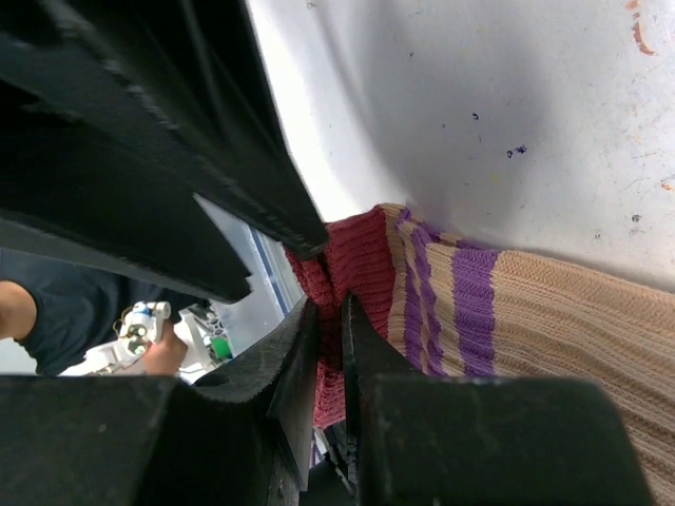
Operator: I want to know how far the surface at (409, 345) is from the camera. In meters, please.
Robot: Depth: 0.164 meters.
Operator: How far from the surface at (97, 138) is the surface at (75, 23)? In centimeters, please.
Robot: They're about 6.2 centimeters apart.
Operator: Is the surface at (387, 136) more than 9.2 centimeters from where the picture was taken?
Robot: Yes.
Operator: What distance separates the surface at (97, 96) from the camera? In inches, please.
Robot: It's roughly 2.8 inches from the lens.
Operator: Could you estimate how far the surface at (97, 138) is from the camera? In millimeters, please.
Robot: It's roughly 116 millimeters from the lens.
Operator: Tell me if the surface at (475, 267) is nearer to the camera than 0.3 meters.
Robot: Yes.
